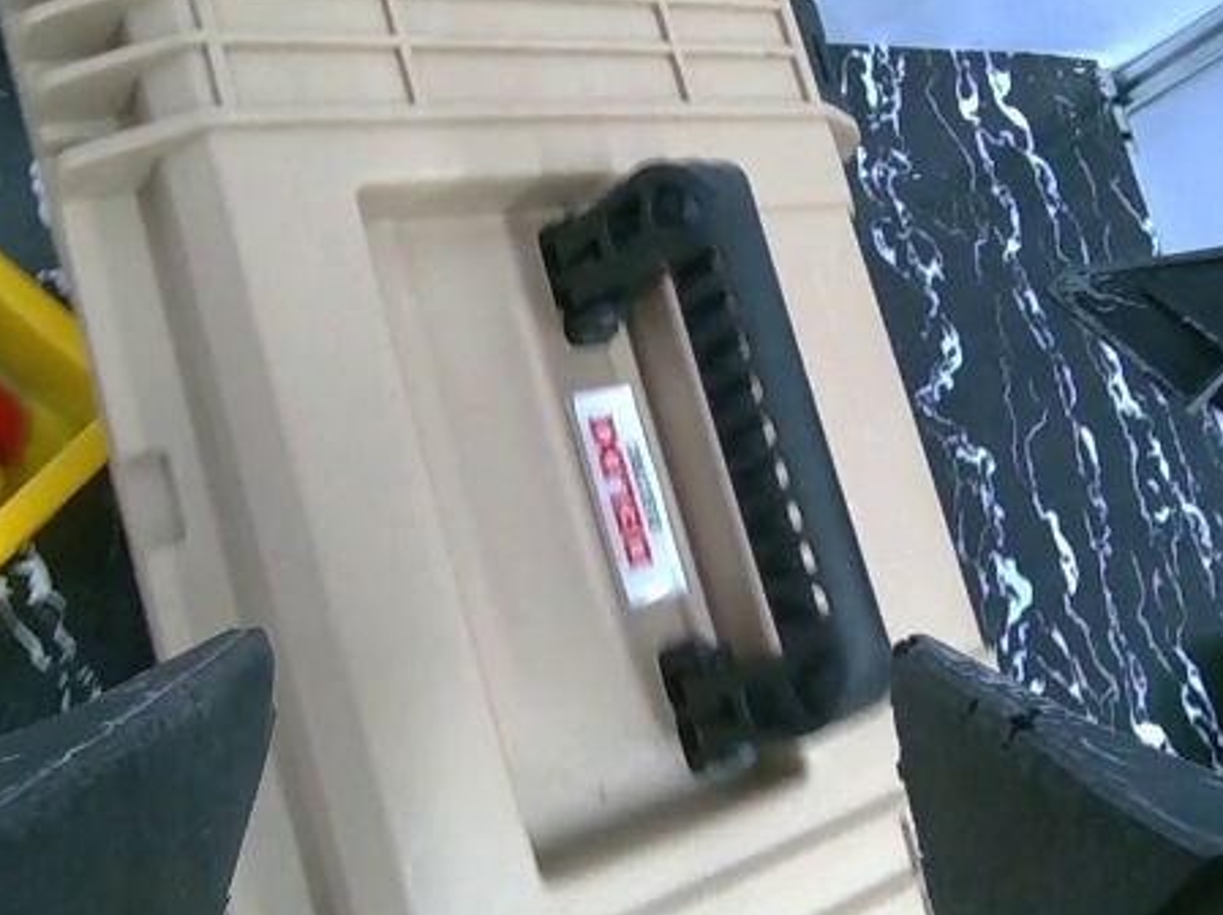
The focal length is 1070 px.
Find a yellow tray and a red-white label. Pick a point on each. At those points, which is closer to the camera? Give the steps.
Yellow tray: at (25, 328), depth ≈ 36.1 cm
Red-white label: at (614, 437), depth ≈ 29.0 cm
Comparison: 29.0 < 36.1
Answer: red-white label
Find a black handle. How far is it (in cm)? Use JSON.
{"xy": [685, 221], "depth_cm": 24.2}
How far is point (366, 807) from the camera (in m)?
0.223
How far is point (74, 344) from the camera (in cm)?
36.2
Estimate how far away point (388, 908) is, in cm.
22.0
